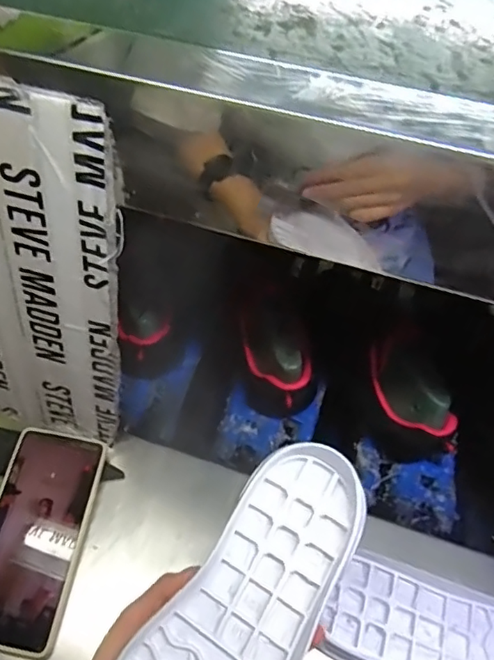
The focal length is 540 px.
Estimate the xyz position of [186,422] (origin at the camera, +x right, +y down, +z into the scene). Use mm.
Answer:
(-64, 97, 573)

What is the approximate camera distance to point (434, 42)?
313mm

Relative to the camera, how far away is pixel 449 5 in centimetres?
34.4

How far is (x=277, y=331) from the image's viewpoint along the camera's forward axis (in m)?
0.533

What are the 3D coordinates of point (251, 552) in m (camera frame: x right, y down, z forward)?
(0.002, 0.142, 0.357)

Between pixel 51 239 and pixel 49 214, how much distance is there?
0.064 feet

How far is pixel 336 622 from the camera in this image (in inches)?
17.18

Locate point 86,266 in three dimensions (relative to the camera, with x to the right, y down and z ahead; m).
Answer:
(-0.104, -0.041, 0.342)

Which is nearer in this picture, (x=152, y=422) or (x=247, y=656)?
(x=247, y=656)

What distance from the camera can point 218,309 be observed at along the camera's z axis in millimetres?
628

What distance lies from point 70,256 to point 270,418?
30.7 centimetres

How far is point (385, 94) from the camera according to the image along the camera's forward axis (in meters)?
0.263

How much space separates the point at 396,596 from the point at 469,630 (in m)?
0.058

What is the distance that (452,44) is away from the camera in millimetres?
314

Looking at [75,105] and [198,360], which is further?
[198,360]

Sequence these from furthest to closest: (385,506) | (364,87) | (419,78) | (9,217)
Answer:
1. (385,506)
2. (9,217)
3. (419,78)
4. (364,87)

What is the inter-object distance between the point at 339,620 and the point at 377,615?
0.100ft

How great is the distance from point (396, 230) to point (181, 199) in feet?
0.973

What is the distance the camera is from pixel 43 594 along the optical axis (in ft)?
1.363

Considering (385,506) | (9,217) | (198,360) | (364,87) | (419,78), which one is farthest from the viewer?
(198,360)

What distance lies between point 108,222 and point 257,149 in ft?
1.453

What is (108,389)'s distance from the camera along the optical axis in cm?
43.9

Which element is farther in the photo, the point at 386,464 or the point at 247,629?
the point at 386,464
